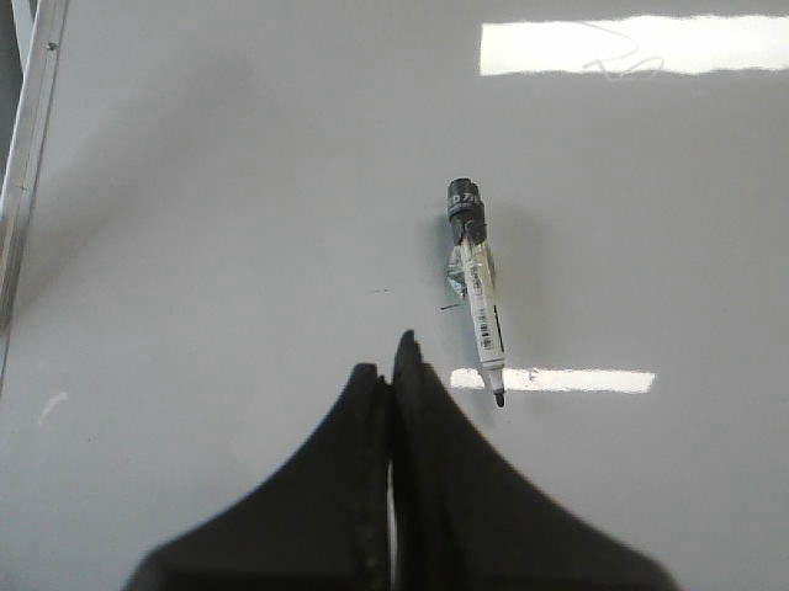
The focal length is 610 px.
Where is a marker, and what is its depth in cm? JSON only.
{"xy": [464, 203], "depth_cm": 36.1}
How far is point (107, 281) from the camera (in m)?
0.38
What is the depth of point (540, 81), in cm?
41.3
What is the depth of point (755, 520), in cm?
34.7
